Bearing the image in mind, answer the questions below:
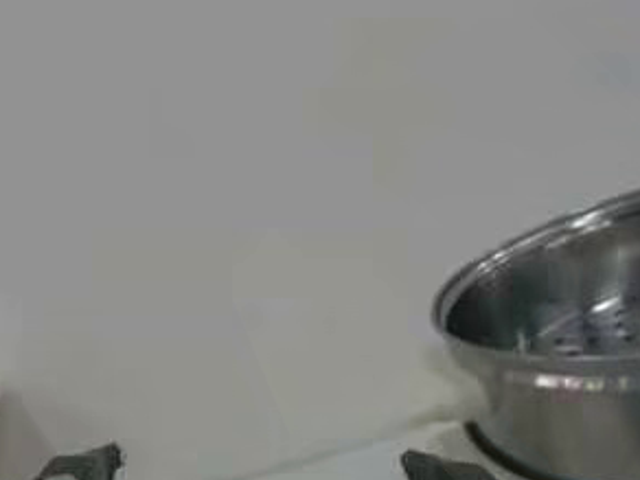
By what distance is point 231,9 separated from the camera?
0.731m

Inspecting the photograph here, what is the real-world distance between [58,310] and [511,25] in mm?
555

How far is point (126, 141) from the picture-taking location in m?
0.751

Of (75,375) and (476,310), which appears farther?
(75,375)

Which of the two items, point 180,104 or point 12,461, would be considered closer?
point 180,104

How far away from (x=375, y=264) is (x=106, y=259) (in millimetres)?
291

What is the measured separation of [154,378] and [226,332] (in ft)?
0.328

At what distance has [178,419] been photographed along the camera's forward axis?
79.6cm

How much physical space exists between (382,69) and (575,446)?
0.478 meters

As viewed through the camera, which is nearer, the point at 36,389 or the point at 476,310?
the point at 476,310

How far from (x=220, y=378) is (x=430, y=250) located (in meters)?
0.266

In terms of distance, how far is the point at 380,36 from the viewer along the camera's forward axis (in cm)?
73.2

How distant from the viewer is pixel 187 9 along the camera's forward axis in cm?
73.1

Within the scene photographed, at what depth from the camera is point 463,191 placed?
0.756 metres

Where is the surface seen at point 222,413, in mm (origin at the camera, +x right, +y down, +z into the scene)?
(-111, 194, 795)

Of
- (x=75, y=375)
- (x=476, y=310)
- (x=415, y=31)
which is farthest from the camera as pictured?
(x=75, y=375)

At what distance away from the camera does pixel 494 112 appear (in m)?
0.742

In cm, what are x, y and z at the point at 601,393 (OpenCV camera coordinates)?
(12.1, 6.7, 32.3)

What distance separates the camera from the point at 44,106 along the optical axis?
2.447ft

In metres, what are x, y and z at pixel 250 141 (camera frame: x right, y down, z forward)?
(-0.073, -0.101, 0.751)

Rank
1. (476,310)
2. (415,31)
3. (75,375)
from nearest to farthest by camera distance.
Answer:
(476,310) < (415,31) < (75,375)

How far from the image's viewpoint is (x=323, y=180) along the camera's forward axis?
29.76 inches

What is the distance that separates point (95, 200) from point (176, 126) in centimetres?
12.0
